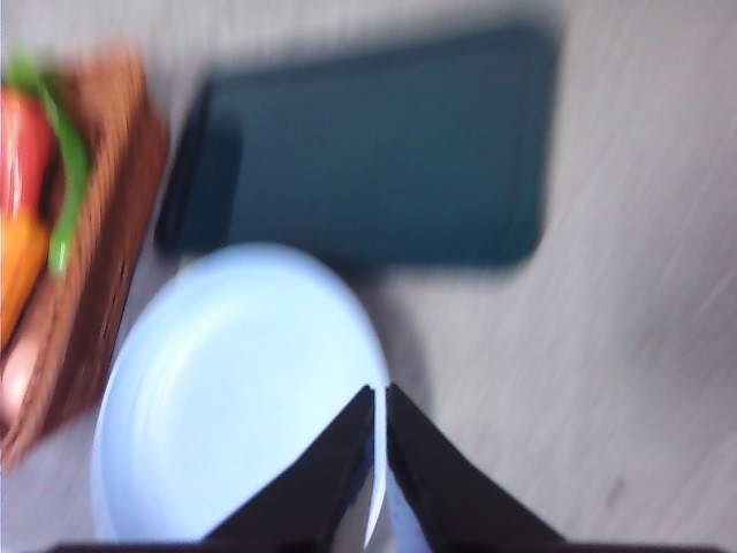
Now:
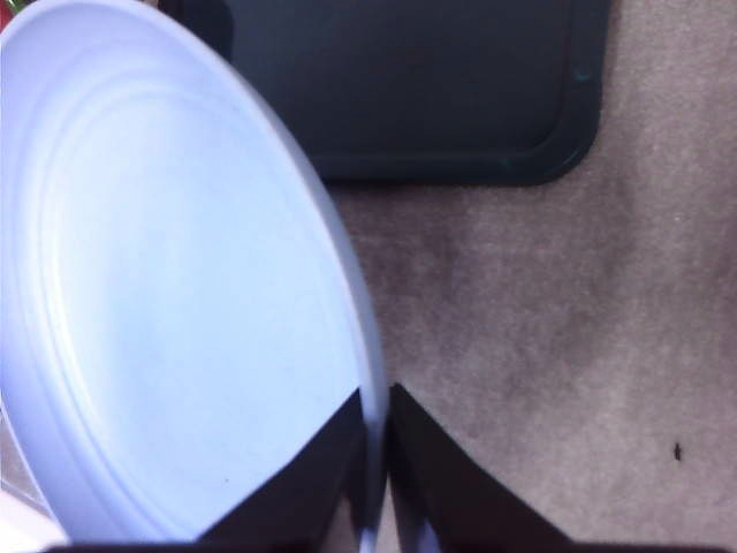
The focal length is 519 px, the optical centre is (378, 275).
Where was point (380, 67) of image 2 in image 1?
[372, 179]
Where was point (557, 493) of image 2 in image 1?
hidden
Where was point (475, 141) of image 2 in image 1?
[447, 240]
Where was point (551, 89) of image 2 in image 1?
[506, 204]
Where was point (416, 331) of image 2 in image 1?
hidden
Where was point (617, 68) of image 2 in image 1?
[555, 191]
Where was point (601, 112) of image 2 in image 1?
[544, 223]
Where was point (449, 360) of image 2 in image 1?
hidden
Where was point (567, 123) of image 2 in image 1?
[518, 230]
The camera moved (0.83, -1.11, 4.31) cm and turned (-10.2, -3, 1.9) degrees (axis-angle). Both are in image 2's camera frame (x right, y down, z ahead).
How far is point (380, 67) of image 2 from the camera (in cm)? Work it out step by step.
Same point in image 1: (372, 179)
Lens distortion: small
Without the rotation = (372, 179) rotated by (10.2, 3, -1.9) degrees = (395, 79)
Disparity in x = 395 - 380 = 15 px
Pixels from centre = 395 - 378 = 17 px
Depth = (focal length × move right - pixels from centre × move ahead) / disparity = (519 × 0.83 - 17 × 4.31) / 15 = (430.77 - 73.27) / 15 = 357.5 / 15 = 23.8 cm
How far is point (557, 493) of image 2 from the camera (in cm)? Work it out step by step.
Same point in image 1: hidden, so can't triangulate
Estimated depth ≈ 18.6 cm
